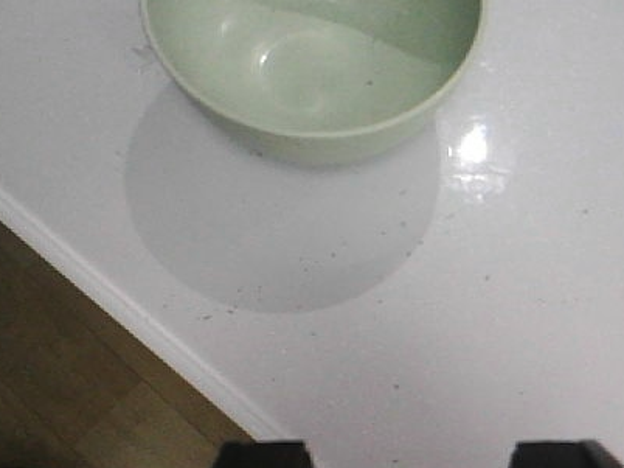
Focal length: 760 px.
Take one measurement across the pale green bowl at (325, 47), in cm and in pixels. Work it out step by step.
Real span ~ 12.0 cm
Edges: (156, 51), (471, 51)
Span in the image = 471 - 156 = 315 px
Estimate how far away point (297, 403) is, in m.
0.301
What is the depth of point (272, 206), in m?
0.332
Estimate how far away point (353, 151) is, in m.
0.294
